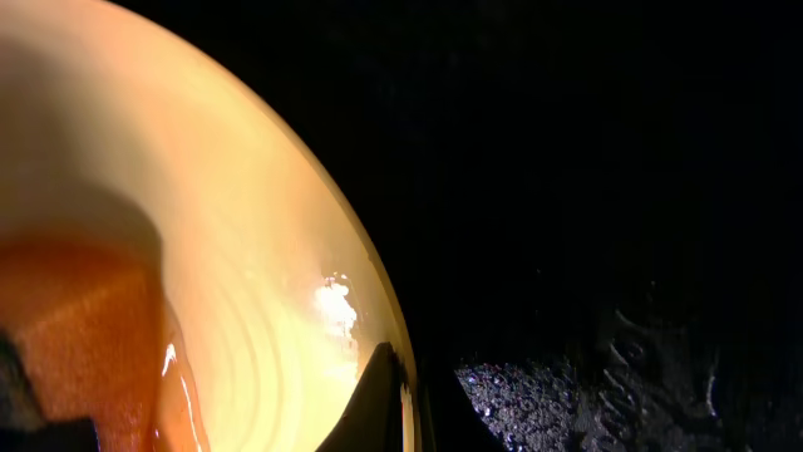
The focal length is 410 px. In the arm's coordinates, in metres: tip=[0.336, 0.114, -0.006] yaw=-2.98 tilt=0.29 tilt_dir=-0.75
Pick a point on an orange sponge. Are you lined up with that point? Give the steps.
Orange sponge: pixel (79, 290)
Spot straight below the gripper: (402, 357)
Error right in the image ≈ -0.088 m
Error up in the image ≈ 0.013 m
Image right, in the arm's axes = (cos(yaw), sin(yaw)) = (cos(-2.98), sin(-2.98)) = (-0.987, -0.161)
Image up, in the arm's axes = (-sin(yaw), cos(yaw)) = (0.161, -0.987)
Move = error right * image right + error up * image up = -0.088 * (-0.987, -0.161) + 0.013 * (0.161, -0.987) = (0.089, 0.001) m
Target = tip + move = (0.336, 0.114) + (0.089, 0.001) = (0.425, 0.115) m
Length of the move = sqrt(0.089^2 + 0.001^2) = 0.089 m
Lined up (within 0.02 m)? 0.089 >= 0.02, so no
